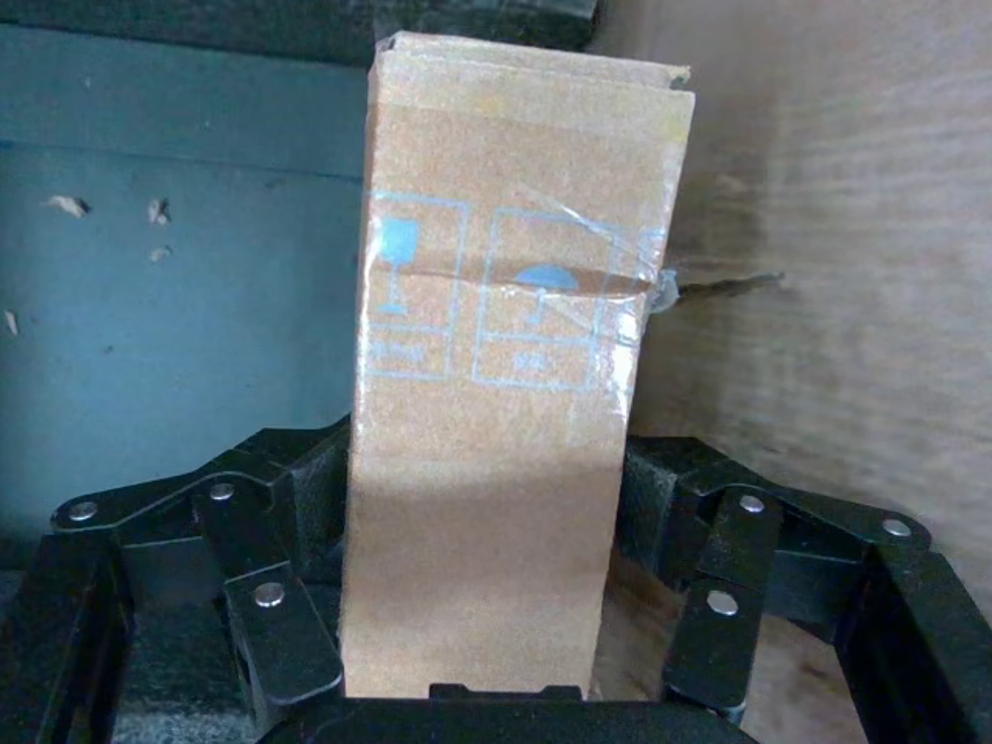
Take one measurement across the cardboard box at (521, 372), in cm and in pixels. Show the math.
True size ≈ 5.1 cm
Edges: (357, 364), (634, 379)
Size in pixels = √((634 − 357)² + (379 − 364)²) = 277 px
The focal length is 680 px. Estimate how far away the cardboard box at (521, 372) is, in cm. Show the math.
Distance from the camera = focal length × true size / size in pixels = 680 × 5.1 / 277 = 12.5 cm
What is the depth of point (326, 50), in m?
0.254
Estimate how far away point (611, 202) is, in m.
0.117
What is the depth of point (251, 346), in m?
0.302
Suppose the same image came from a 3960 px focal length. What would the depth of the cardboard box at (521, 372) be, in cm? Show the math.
Distance from the camera = focal length × true size / size in pixels = 3960 × 5.1 / 277 = 72.9 cm
